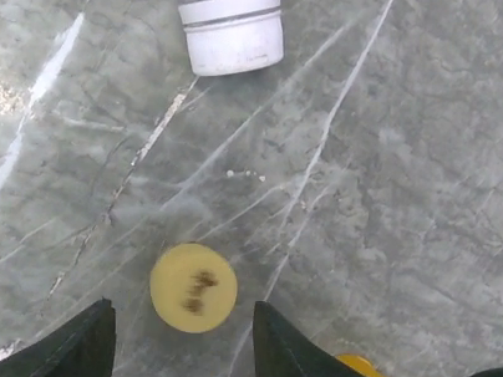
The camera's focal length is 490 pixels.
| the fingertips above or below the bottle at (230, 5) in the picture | Below. |
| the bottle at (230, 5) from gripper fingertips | 89 mm. |
